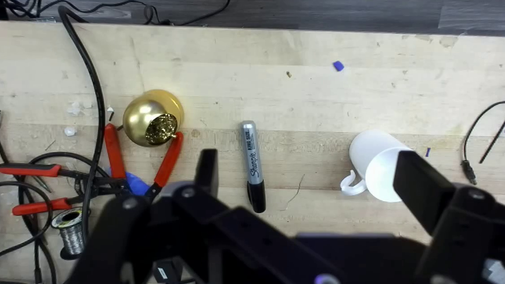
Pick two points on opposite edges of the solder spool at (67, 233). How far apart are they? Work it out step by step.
Actual size ≈ 7.0 cm
Endpoints: (66, 210), (69, 259)
Apparent size = √((69 - 66)² + (259 - 210)²) = 49 px
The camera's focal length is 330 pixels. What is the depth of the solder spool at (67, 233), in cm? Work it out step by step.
Distance from the camera = focal length × actual size / apparent size = 330 × 7.0 / 49 = 47.1 cm
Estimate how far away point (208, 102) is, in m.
0.451
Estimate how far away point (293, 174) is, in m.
0.486
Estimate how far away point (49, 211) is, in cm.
47.2
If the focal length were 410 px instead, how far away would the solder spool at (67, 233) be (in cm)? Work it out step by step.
Distance from the camera = focal length × actual size / apparent size = 410 × 7.0 / 49 = 58.6 cm
